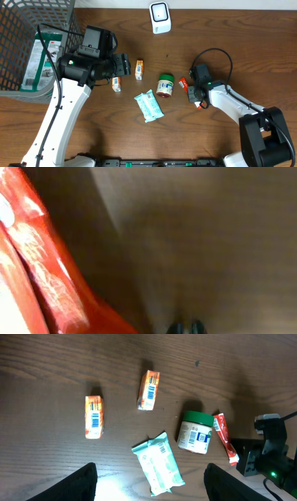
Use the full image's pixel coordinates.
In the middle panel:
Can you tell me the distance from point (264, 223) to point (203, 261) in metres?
0.025

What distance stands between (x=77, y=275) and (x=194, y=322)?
0.044 m

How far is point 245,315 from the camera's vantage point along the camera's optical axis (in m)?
0.094

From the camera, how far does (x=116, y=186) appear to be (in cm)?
8.7

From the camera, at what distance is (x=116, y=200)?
0.088 metres

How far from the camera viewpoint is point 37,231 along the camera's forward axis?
0.265 ft

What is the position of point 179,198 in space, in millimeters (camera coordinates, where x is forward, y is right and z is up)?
(87, 11, 18)

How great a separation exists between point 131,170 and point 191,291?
0.152ft

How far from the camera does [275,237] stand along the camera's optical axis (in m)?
0.088

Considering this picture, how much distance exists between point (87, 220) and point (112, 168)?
19 mm

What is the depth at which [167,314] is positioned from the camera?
0.095 meters

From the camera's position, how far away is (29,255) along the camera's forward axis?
0.082 m

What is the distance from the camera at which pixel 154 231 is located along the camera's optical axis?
0.295ft

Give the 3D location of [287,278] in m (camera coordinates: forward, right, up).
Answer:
(0.091, 0.051, -0.010)
